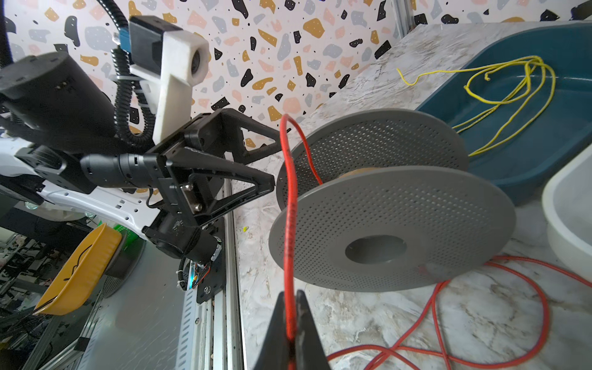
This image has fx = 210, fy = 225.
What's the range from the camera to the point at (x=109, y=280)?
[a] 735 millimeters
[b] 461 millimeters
[a]
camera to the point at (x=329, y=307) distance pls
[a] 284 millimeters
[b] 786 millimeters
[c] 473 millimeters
[a]
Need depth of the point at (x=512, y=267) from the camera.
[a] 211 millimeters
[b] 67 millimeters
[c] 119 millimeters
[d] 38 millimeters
[a]
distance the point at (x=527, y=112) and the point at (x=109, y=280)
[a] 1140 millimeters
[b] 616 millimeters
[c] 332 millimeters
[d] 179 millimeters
[a]
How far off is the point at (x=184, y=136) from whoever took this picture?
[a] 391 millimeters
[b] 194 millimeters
[b]
